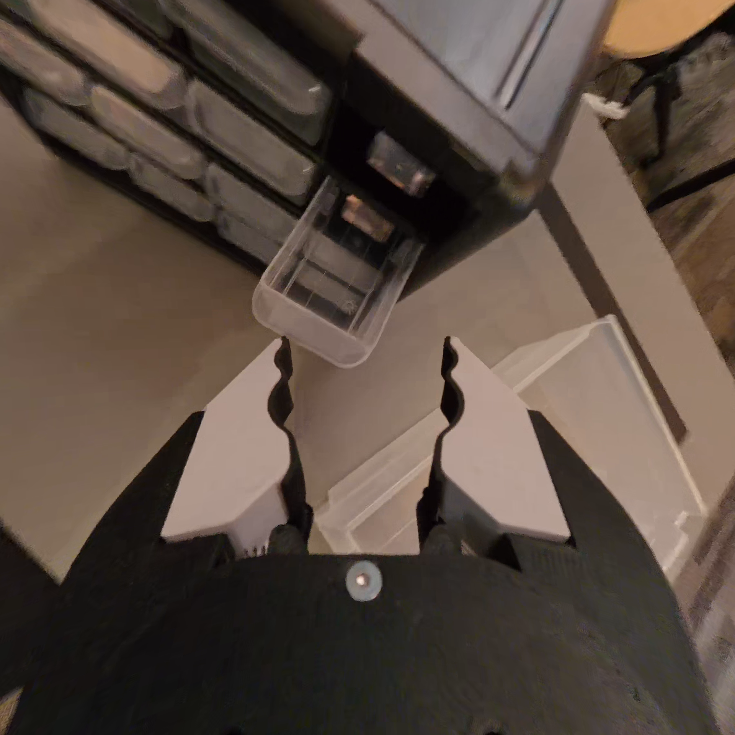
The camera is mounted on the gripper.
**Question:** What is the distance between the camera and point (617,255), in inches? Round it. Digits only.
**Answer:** 17

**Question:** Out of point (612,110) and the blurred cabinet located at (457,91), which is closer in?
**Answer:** blurred cabinet located at (457,91)

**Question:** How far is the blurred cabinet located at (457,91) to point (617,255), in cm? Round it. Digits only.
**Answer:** 47

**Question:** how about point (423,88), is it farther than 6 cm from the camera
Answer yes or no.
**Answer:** Yes.

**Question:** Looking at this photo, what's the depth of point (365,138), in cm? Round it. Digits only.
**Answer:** 12

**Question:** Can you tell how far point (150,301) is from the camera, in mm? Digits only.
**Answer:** 245

